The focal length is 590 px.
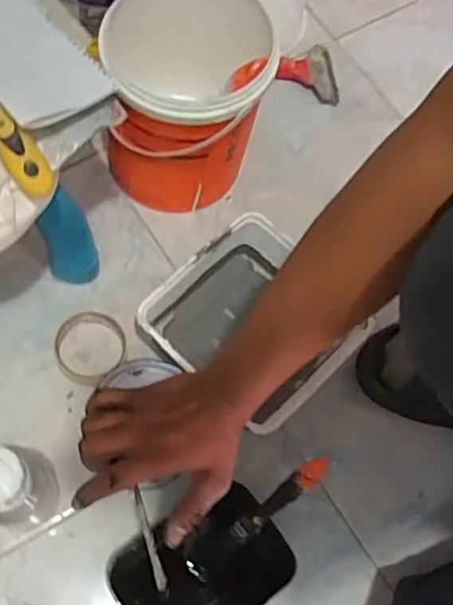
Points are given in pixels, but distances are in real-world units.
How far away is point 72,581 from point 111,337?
0.278 m

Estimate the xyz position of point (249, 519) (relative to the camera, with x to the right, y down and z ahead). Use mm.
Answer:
(22, 219, 578)

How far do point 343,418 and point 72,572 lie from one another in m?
0.359

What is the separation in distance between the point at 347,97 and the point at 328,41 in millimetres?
116

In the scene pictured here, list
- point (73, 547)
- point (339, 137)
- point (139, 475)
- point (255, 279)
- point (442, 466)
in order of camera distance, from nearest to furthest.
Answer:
point (139, 475)
point (73, 547)
point (442, 466)
point (255, 279)
point (339, 137)

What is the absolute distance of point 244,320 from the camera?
72.8cm

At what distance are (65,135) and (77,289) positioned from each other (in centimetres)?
21.7

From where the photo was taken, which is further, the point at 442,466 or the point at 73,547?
the point at 442,466

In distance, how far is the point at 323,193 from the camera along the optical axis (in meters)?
0.830

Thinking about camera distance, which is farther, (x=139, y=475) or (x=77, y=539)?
(x=77, y=539)

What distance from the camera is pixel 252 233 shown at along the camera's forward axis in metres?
0.720

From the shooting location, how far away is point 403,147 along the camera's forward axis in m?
0.397

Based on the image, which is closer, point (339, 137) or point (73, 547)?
point (73, 547)

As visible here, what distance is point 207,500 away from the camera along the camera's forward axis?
47.2 centimetres

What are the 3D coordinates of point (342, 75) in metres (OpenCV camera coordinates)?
(0.151, -0.307, 0.905)

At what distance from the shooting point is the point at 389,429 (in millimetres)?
707

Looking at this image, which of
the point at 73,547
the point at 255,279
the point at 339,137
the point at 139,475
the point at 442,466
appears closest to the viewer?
the point at 139,475

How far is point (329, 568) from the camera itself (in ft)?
2.066

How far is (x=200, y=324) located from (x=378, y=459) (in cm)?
25.7

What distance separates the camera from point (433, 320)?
1.021 feet

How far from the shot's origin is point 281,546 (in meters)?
0.586

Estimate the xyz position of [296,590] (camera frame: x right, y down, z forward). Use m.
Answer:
(0.075, 0.310, 0.614)

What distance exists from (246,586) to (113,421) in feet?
0.765
